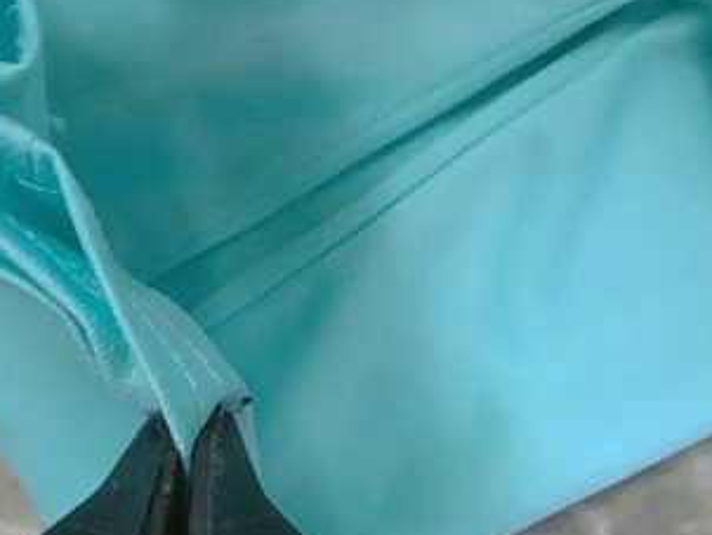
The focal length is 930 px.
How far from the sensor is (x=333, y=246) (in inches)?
9.94

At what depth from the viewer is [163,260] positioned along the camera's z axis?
25.7 centimetres

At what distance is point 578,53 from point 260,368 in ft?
0.377

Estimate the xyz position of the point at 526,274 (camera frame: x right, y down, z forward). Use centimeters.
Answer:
(4.3, 0.2, 24.7)

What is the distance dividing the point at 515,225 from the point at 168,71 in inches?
4.11

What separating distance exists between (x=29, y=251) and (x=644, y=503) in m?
0.173

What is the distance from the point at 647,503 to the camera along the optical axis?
24.1 cm

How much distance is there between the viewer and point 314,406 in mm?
252

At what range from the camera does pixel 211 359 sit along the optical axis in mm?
142

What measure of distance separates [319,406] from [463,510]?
0.152ft

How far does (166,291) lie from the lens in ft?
0.845

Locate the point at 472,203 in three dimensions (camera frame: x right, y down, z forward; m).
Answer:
(0.030, -0.016, 0.250)

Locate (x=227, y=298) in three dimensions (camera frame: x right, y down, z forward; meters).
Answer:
(-0.036, 0.008, 0.254)

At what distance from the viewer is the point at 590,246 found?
245 millimetres

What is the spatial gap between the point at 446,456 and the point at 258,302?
0.065m

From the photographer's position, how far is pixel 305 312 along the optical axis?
0.253 m

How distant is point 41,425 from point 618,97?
18.1 centimetres

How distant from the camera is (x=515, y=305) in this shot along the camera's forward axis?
247 mm
